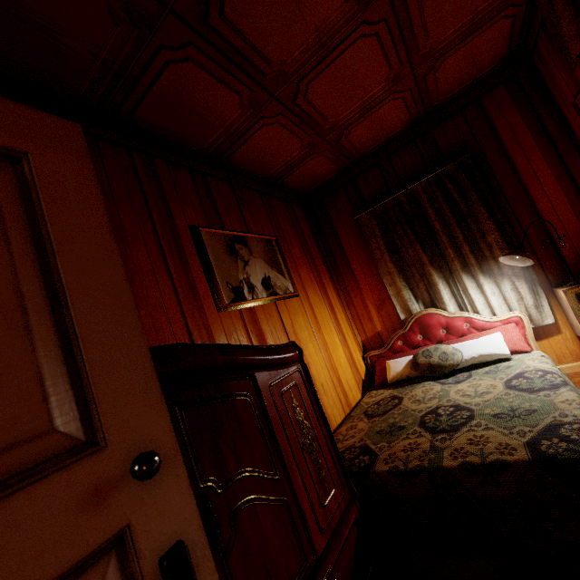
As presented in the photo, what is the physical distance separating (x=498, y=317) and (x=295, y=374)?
2.27 metres

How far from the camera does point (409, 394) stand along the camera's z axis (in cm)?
239

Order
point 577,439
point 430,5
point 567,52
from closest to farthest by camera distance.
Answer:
point 577,439 → point 567,52 → point 430,5

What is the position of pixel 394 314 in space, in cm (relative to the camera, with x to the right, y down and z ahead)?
(121, 28, 335)

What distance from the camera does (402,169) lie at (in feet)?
10.4

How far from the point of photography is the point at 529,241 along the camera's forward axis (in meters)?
2.66

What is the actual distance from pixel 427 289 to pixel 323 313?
115 centimetres

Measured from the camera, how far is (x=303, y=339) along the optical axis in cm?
257

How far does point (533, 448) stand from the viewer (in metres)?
1.27

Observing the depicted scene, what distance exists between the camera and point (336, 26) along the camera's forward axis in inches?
66.8

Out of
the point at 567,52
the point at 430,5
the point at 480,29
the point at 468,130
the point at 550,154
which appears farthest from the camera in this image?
the point at 468,130

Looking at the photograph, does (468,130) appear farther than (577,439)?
Yes

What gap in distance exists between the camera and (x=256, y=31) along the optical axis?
5.10 feet

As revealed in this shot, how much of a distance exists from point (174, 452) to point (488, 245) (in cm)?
305

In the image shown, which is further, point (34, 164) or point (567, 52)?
point (567, 52)

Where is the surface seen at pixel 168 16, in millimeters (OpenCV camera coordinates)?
(-566, -1269, 1347)

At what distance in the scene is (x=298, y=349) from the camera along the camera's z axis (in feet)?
5.00

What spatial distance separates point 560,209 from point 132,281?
3.41 metres

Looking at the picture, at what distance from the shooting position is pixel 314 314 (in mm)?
2893

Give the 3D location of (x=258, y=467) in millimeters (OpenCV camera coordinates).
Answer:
(-114, 648, 1061)

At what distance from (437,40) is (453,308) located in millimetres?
2217

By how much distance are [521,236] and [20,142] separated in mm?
3433
